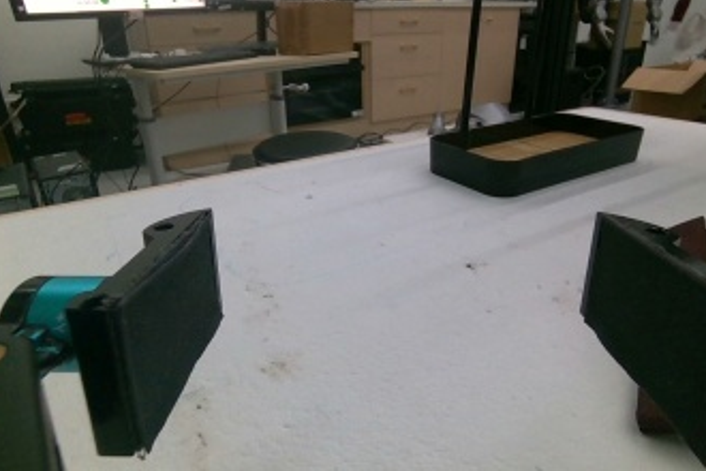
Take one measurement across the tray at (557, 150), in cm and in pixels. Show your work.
Real size ~ 19.9 cm
Edges: (435, 173), (642, 134)
Size in the image = sqrt((642 - 435)**2 + (173 - 134)**2) = 211 px
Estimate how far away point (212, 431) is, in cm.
16.6
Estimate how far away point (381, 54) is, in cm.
278.5
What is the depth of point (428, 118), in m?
3.12
